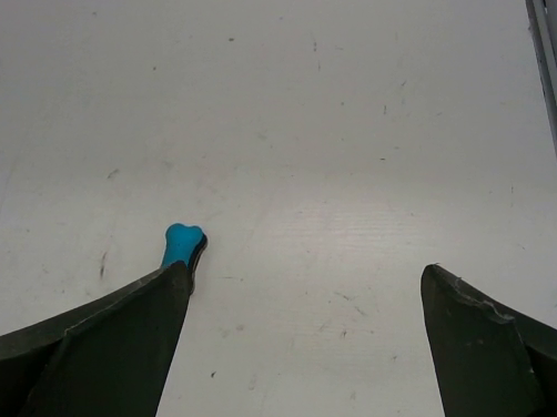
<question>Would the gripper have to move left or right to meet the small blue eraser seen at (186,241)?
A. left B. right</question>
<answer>A</answer>
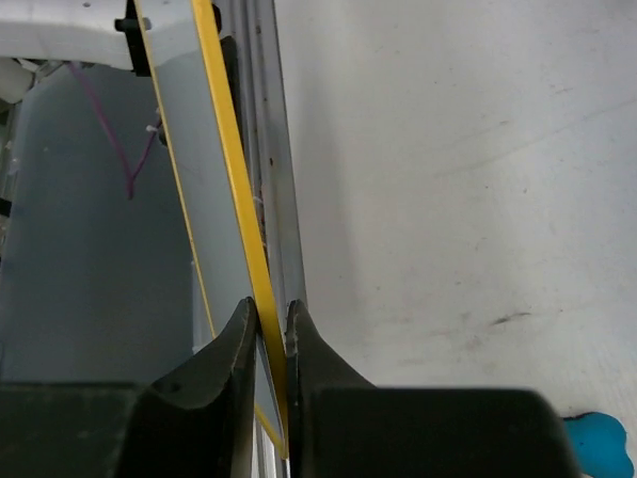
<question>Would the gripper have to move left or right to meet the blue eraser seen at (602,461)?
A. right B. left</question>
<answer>A</answer>
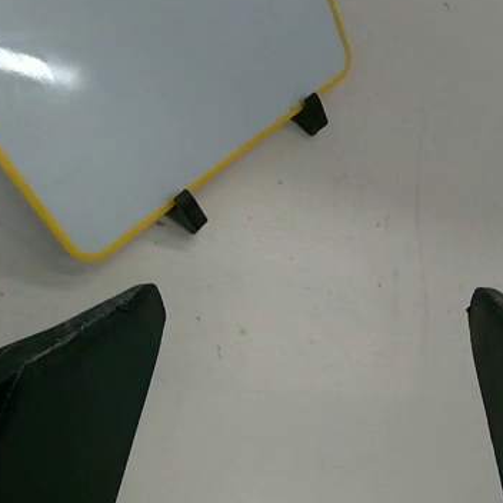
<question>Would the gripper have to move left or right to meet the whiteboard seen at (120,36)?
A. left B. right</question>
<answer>A</answer>
